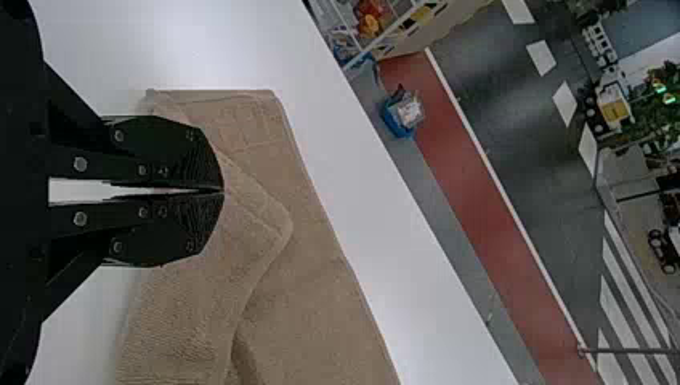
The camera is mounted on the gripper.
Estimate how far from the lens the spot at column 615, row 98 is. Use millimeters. 6818 millimeters
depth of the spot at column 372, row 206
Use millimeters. 478 millimeters
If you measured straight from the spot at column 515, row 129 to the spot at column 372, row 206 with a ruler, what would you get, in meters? 3.794 meters
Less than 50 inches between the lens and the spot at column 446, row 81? no
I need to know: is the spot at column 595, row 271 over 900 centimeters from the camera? no
